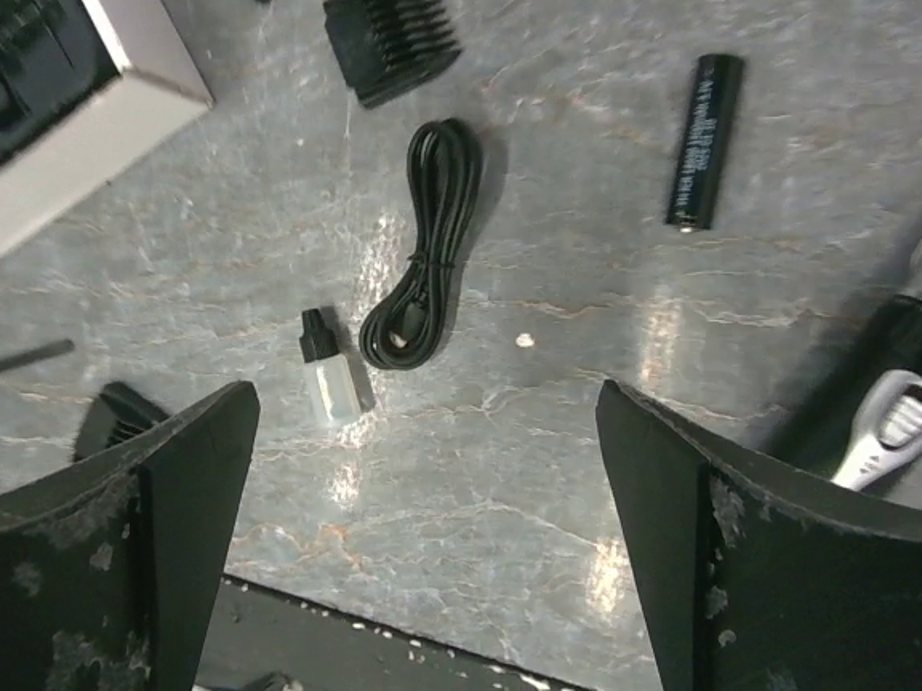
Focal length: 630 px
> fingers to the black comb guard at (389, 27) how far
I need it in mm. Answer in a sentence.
Distance from the claw tips to the black comb guard at (389, 27) is estimated at 184 mm.
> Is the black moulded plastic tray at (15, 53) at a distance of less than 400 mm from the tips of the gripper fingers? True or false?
True
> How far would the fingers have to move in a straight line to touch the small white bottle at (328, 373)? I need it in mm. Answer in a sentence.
The small white bottle at (328, 373) is located 137 mm from the end effector's fingertips.
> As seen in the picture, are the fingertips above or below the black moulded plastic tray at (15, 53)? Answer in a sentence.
In the picture, the fingertips are below the black moulded plastic tray at (15, 53).
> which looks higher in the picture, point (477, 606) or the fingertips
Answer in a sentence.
In the picture, the fingertips appear higher than point (477, 606).
